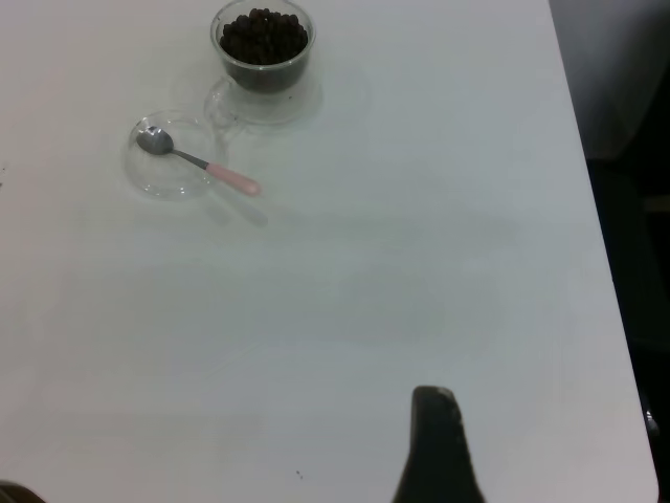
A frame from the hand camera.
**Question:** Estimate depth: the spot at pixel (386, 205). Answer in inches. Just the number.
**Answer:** 21.1

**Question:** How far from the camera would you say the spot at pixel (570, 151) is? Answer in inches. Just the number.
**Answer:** 22.5

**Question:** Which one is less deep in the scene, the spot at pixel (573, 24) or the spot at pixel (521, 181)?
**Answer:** spot at pixel (521, 181)

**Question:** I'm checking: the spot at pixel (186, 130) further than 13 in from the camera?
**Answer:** yes

